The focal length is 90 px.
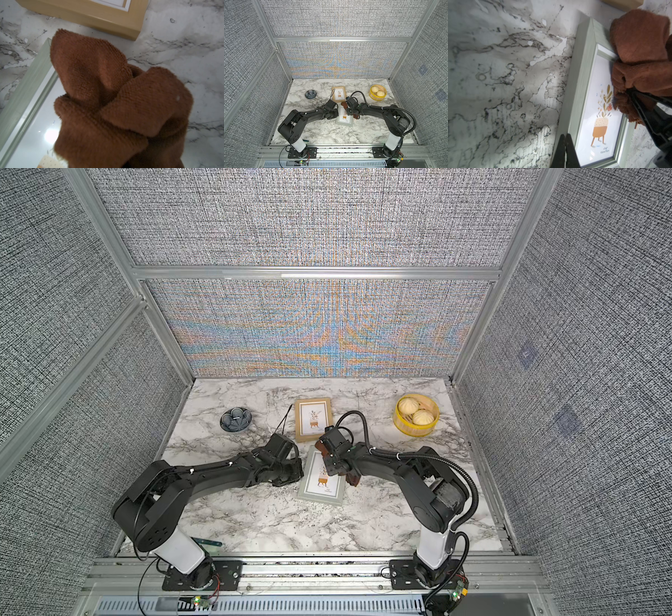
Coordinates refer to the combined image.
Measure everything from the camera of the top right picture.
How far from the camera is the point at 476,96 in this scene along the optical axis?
7.0 centimetres

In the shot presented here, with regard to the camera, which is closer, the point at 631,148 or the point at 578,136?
the point at 578,136

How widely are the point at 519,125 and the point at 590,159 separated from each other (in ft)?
0.37

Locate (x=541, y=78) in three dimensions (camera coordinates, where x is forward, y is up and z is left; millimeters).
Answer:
(91, 4, 18)

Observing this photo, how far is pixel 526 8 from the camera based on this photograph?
77mm

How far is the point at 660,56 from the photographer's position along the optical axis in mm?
81

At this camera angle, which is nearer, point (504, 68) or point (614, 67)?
point (504, 68)

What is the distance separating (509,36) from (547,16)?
37 millimetres

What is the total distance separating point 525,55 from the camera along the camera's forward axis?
0.08m

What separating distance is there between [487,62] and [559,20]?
7.0 cm

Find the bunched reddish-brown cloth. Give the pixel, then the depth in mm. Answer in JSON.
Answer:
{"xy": [643, 58], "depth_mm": 87}

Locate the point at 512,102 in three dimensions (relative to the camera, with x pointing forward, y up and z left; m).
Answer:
(0.082, -0.015, 0.041)

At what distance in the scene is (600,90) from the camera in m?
0.12

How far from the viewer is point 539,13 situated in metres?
0.08

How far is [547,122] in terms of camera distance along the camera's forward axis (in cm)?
10.0

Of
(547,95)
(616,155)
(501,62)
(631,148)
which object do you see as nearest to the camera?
(501,62)

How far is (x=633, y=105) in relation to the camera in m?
0.13

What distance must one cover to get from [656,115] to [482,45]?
19.6cm
